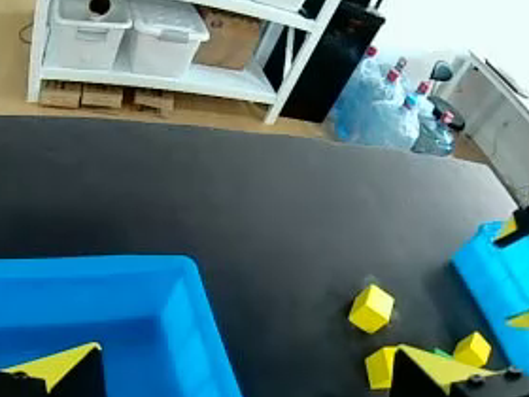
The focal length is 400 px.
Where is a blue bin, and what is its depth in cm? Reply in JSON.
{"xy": [516, 278], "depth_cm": 40.5}
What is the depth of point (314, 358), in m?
0.32
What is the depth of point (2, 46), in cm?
153.9
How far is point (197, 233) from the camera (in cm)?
36.3
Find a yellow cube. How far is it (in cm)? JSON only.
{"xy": [369, 316], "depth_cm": 35.2}
